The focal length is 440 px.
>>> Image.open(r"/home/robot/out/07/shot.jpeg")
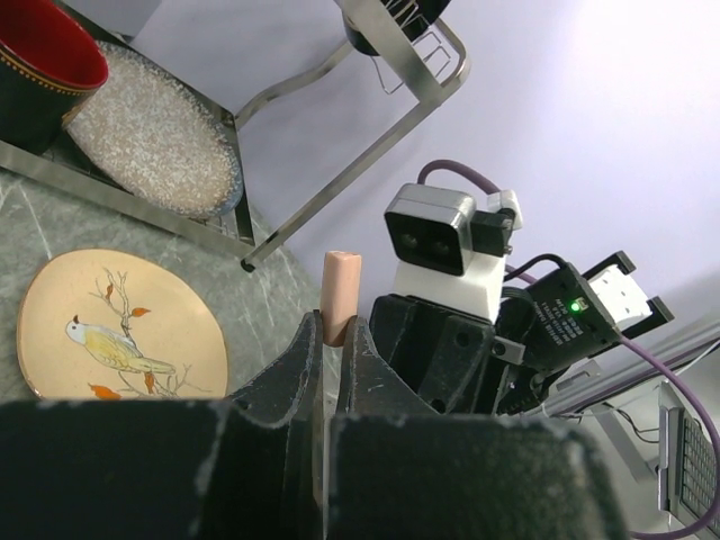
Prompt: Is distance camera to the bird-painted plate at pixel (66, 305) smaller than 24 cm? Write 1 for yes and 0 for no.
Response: 0

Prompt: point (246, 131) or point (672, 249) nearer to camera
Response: Looks like point (672, 249).

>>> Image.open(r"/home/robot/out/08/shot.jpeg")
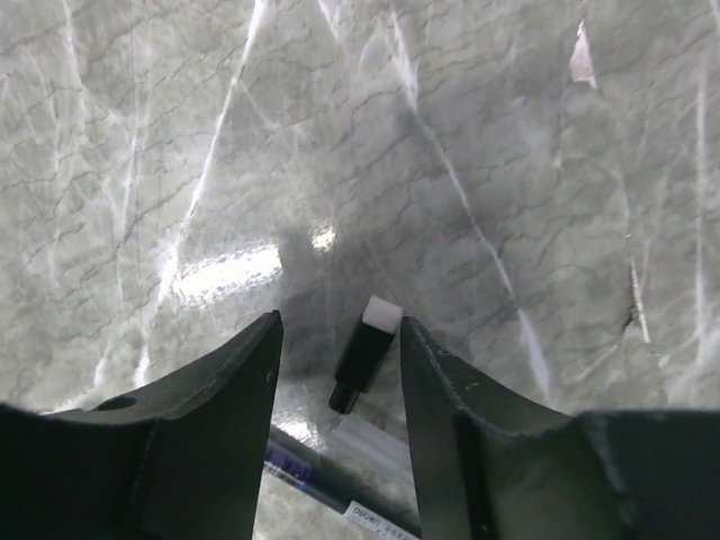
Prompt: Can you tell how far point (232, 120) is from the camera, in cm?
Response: Approximately 15 cm.

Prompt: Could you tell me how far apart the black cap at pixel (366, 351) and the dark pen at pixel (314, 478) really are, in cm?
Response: Around 5 cm.

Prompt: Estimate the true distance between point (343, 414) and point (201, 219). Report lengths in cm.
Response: Looks like 9 cm.

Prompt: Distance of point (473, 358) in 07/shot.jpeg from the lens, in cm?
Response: 20 cm or so.

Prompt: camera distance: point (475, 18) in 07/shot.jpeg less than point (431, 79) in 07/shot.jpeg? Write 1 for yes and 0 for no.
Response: 0

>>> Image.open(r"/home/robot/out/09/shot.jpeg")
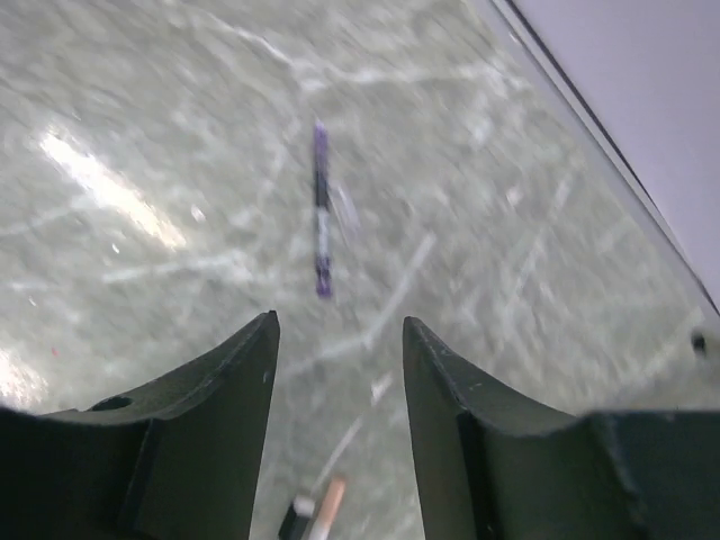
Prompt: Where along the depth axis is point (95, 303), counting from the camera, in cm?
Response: The depth is 25 cm.

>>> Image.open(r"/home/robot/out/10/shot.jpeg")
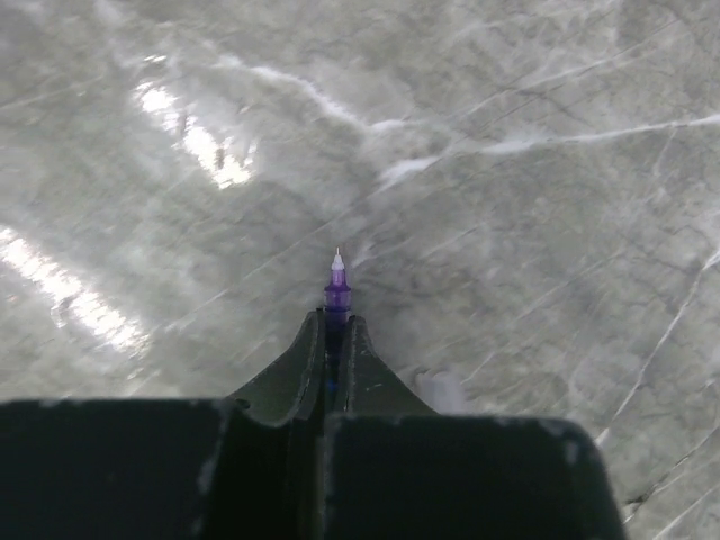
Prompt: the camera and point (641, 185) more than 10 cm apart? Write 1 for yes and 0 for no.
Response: 1

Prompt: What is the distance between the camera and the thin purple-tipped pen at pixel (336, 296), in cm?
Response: It's about 15 cm away.

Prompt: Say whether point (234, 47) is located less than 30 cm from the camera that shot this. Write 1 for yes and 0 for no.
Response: 1

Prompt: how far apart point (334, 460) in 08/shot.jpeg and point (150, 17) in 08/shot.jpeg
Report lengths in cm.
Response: ~17 cm

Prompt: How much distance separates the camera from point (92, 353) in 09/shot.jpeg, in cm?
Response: I'd estimate 25 cm.

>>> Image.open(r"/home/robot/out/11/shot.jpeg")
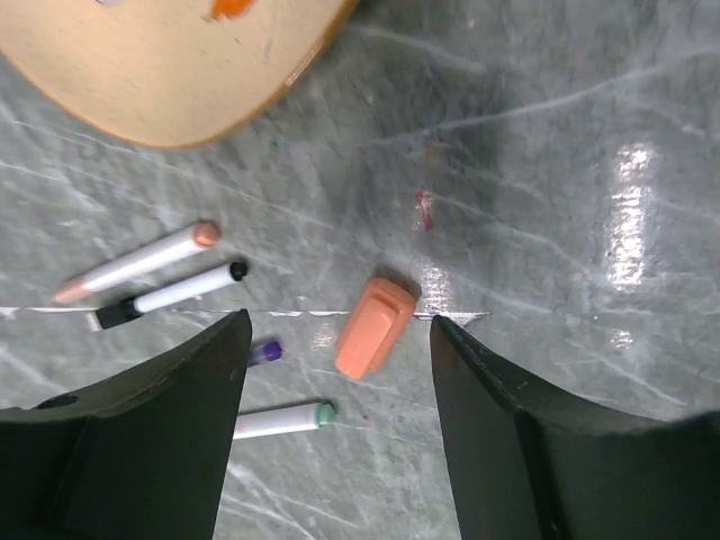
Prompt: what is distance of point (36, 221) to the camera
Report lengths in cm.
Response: It's about 25 cm away.

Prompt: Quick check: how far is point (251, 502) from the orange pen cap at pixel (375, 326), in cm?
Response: Roughly 18 cm.

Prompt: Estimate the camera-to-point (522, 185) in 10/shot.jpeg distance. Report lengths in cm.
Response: 16 cm or so.

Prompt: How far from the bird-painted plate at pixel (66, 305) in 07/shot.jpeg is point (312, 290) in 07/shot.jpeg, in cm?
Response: It's about 43 cm.

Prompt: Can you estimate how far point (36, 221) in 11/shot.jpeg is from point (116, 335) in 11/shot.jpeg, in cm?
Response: Looks like 8 cm.

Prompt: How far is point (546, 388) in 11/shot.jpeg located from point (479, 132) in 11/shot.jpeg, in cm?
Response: Close to 11 cm.

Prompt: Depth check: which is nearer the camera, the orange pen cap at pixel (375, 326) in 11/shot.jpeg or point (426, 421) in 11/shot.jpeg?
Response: The orange pen cap at pixel (375, 326) in 11/shot.jpeg sits closer.

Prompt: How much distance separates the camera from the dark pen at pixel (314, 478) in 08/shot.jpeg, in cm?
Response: I'd estimate 16 cm.

